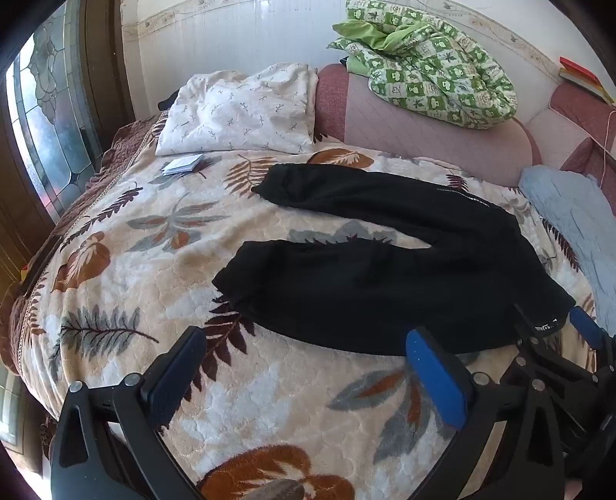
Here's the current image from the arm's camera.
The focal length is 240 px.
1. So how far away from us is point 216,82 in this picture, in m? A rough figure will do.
Somewhere near 0.48 meters.
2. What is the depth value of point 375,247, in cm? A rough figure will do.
The depth is 28 centimeters.
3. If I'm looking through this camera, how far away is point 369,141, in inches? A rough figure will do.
About 22 inches from the camera.
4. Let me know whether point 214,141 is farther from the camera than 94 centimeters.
no
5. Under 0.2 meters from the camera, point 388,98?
no
